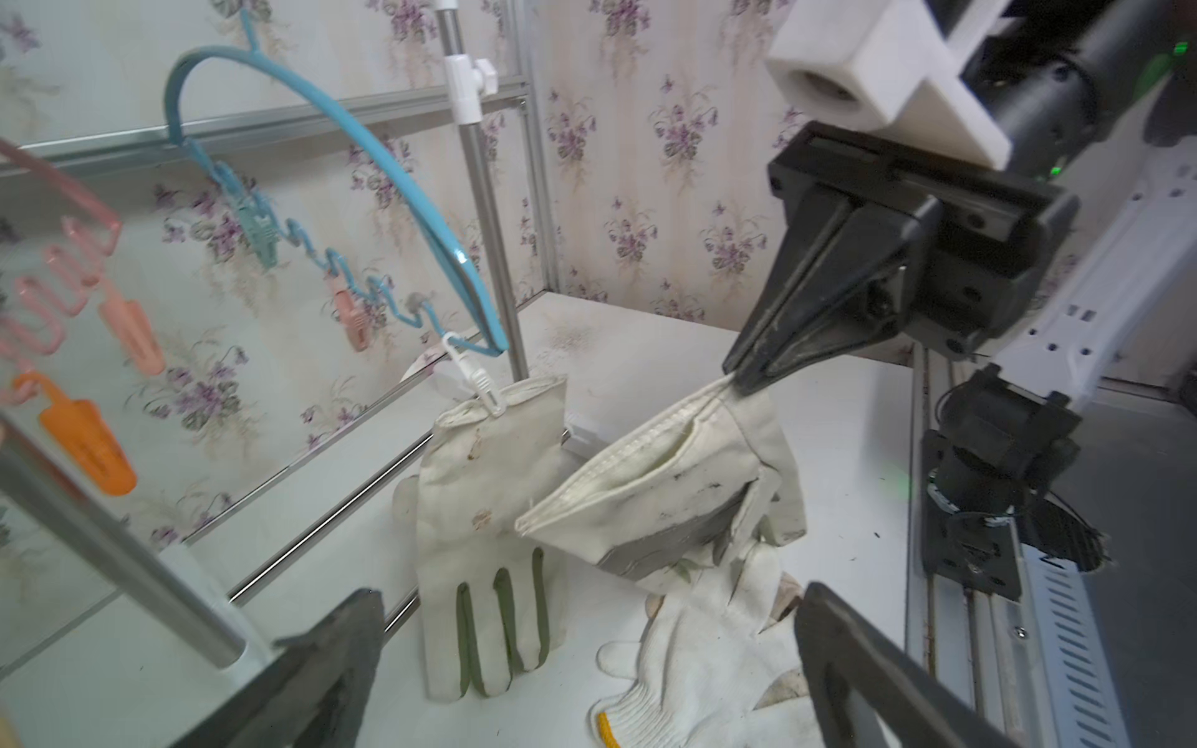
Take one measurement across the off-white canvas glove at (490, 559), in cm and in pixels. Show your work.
Actual size ≈ 22.1 cm
Opposite edges: (490, 414), (490, 695)
Size in pixels = 695 - 414 = 281 px
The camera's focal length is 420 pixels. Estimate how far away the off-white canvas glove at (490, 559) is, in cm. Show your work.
Distance from the camera = focal length * actual size / size in pixels = 420 * 22.1 / 281 = 33.0 cm
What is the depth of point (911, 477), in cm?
48.8
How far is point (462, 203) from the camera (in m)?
0.792
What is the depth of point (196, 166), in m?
0.480
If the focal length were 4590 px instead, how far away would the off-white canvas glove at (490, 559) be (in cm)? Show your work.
Distance from the camera = focal length * actual size / size in pixels = 4590 * 22.1 / 281 = 361.0 cm
